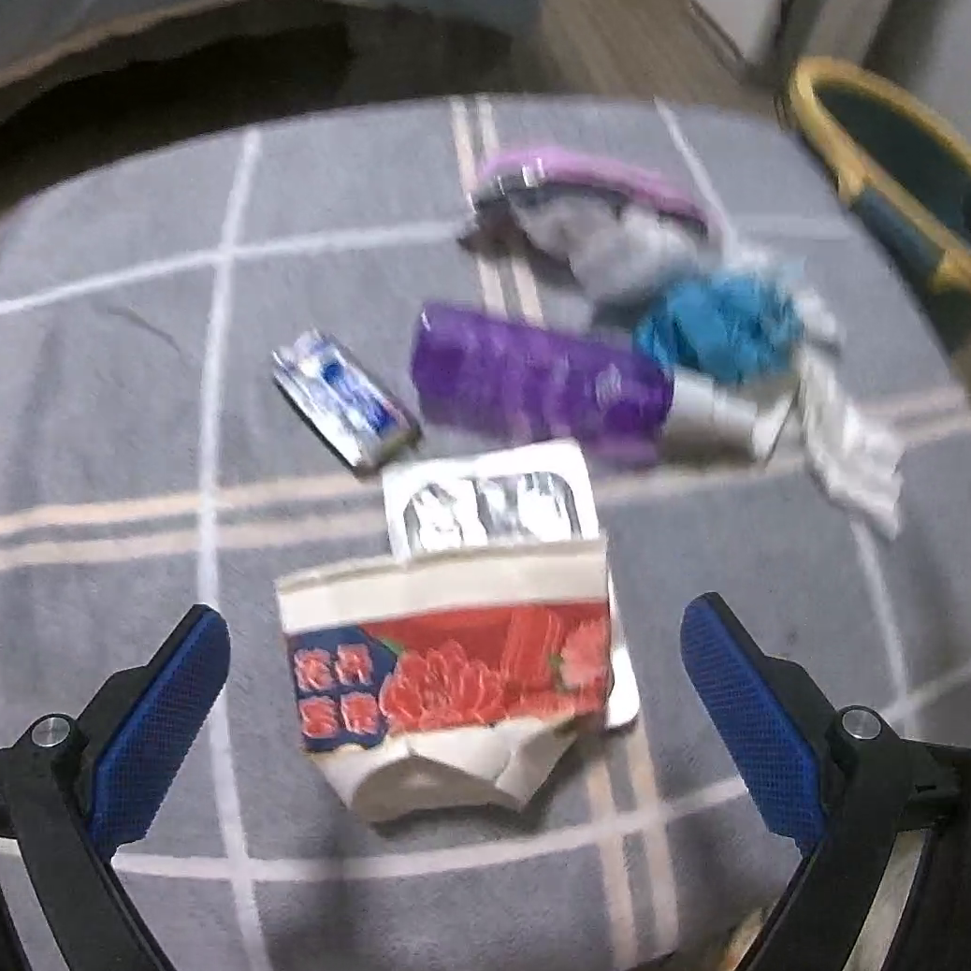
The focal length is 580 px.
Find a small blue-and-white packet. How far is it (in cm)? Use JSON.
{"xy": [341, 403], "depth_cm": 19.8}
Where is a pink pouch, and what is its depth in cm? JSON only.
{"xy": [589, 181], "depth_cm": 22.2}
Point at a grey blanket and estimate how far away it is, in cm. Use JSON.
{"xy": [84, 392], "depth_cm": 20.3}
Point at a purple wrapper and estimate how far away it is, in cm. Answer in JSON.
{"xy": [538, 384], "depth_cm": 18.8}
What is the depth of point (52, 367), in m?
0.207
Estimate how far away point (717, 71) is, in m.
0.792
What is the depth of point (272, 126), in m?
0.276
